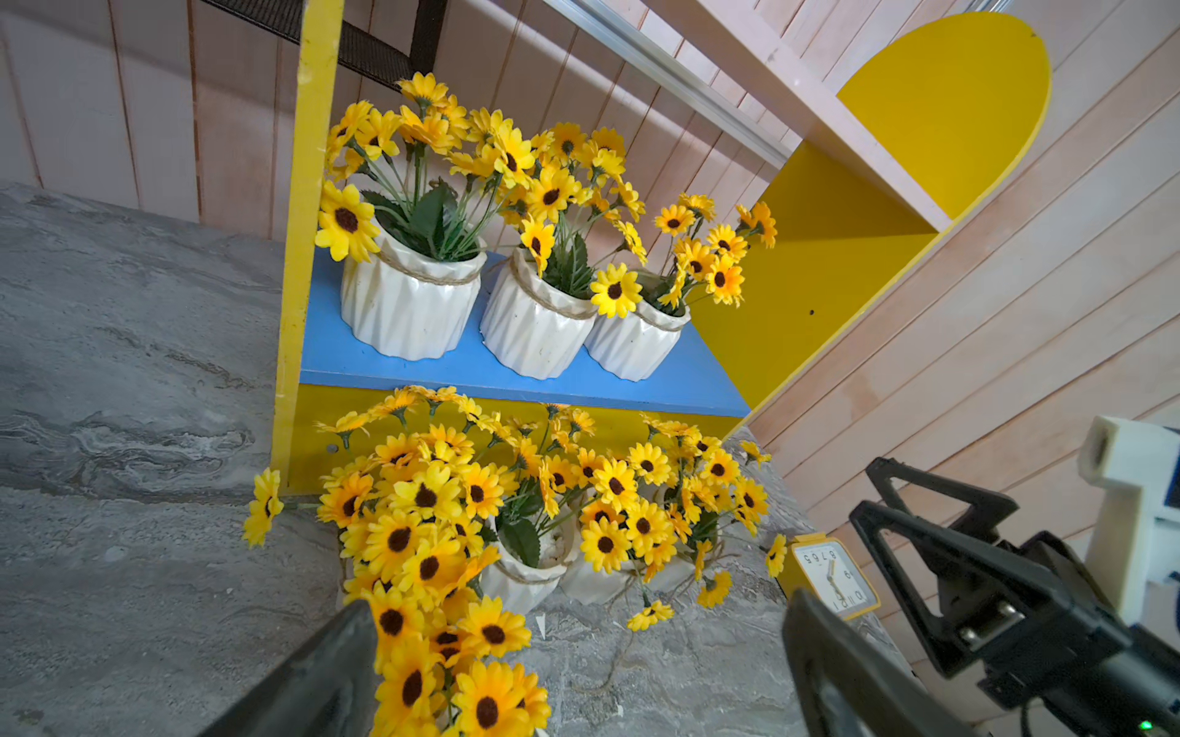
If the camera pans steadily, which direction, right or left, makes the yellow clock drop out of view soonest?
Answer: left
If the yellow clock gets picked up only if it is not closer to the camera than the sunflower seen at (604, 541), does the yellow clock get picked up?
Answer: yes
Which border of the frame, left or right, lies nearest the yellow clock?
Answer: right
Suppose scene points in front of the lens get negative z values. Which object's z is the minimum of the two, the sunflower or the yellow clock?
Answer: the yellow clock
